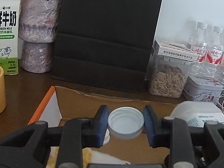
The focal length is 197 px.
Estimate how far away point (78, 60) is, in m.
0.515
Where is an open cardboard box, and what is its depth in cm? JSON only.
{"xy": [85, 99], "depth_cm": 34.4}
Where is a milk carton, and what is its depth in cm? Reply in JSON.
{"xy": [6, 31], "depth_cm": 43.1}
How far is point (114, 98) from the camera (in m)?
0.346
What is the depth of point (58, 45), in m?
0.504
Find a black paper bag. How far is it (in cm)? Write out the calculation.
Pixel: (109, 23)
Opposite edges: (62, 1), (157, 20)
Span in the image = sqrt((157 - 62)^2 + (20 - 1)^2) = 97 px
Real span ≈ 24.8 cm
Depth = focal length * real span / span in the image = 197 * 24.8 / 97 = 50.4 cm
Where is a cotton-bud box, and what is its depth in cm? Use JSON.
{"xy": [201, 115], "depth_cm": 17.6}
